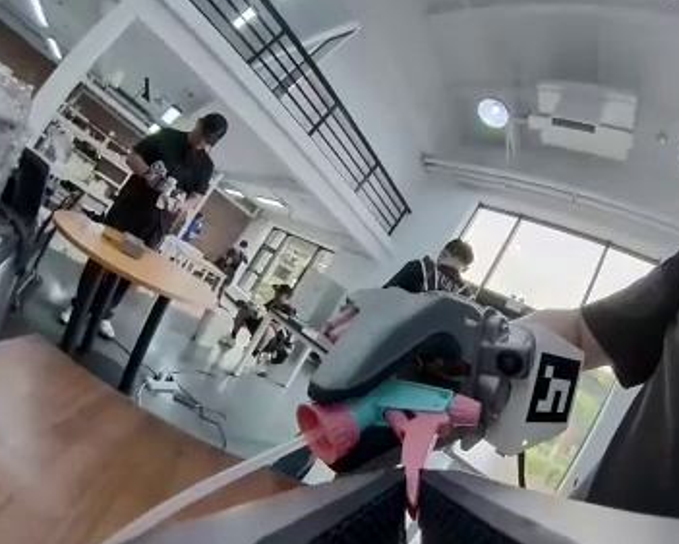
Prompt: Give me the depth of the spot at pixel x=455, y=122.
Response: 5.07 metres.

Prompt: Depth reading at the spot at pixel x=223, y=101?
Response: 3.33 metres.

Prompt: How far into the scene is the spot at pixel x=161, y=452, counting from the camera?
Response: 0.37 metres.

